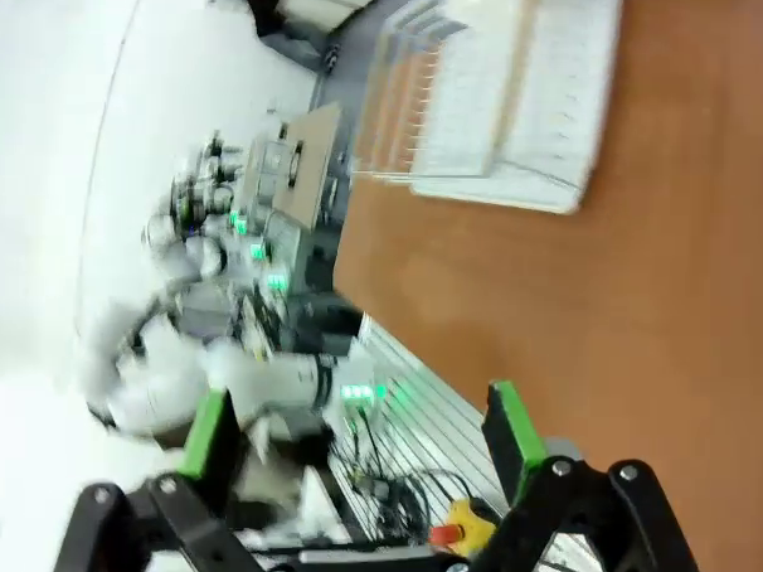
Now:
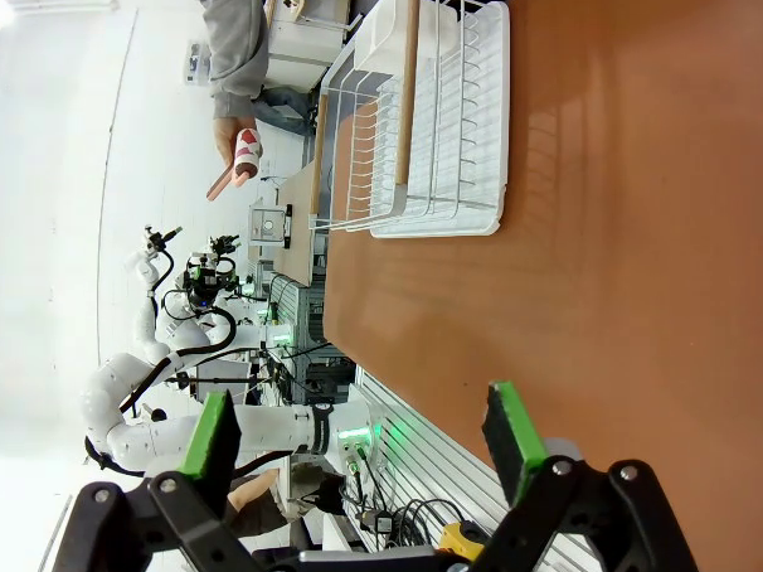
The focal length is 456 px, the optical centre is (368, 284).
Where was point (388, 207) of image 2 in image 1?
[440, 164]
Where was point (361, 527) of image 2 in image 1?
[352, 489]
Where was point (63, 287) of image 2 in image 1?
[52, 200]
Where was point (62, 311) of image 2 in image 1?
[48, 224]
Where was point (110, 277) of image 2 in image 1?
[101, 194]
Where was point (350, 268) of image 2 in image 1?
[376, 220]
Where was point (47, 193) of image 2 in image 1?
[48, 102]
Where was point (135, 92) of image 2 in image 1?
[153, 9]
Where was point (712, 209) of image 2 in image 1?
out of view
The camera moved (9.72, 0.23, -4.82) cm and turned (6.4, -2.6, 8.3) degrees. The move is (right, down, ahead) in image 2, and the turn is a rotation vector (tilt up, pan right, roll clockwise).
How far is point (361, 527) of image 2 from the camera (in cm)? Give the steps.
Match in image 1: (352, 489)
Lens distortion: too large to triangulate
Estimated depth ≈ 103.3 cm
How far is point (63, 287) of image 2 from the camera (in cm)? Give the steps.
Match in image 1: (52, 200)
Lens distortion: too large to triangulate
Estimated depth ≈ 340.1 cm
